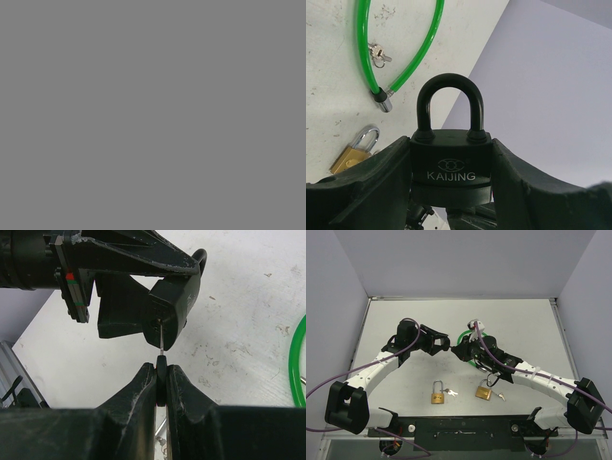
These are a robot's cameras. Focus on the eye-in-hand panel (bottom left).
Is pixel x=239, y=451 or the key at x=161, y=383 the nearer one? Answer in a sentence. Out of pixel x=239, y=451 and the key at x=161, y=383, closest to the camera is pixel x=239, y=451.
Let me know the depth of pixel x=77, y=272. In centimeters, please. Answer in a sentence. The z-distance from the camera to pixel x=77, y=272 is 15.6 cm.
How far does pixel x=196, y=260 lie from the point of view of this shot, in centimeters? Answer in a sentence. The distance between the lens and pixel x=196, y=260 is 16.3 cm.
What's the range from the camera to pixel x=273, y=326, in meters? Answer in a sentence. Relative to the camera, pixel x=273, y=326 sits at a depth of 0.322 m.
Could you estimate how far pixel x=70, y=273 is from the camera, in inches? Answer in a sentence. In camera coordinates, pixel x=70, y=273 has a depth of 6.4 in.
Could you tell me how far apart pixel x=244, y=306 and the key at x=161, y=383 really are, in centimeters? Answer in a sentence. Pixel x=244, y=306 and the key at x=161, y=383 sit about 27.5 cm from each other.
